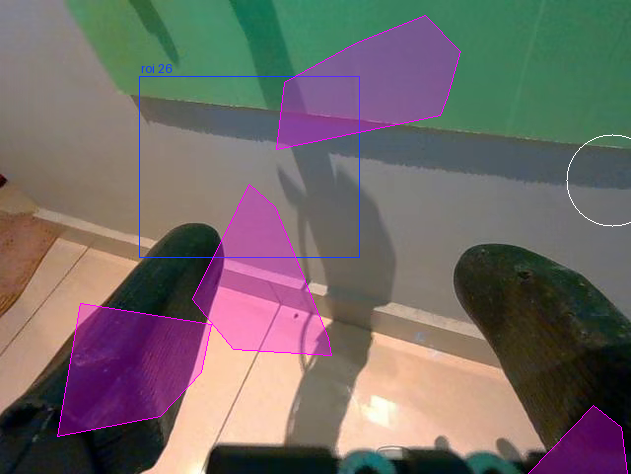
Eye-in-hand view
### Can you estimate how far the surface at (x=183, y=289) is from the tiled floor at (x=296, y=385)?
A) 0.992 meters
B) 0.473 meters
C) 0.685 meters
C

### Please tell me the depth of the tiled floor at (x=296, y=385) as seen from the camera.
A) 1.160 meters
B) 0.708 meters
B

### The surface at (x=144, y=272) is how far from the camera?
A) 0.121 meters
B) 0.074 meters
B

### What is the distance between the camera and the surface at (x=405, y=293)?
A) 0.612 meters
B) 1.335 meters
A

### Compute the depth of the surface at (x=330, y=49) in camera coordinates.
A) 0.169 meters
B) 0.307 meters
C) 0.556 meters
B

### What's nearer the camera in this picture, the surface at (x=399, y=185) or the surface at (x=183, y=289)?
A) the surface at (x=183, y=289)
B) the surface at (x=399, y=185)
A

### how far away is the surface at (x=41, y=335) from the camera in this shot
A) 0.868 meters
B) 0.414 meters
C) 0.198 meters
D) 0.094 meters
A

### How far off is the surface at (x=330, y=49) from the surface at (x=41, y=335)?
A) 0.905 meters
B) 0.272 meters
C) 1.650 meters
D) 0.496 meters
A

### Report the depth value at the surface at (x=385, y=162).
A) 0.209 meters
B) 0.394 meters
B

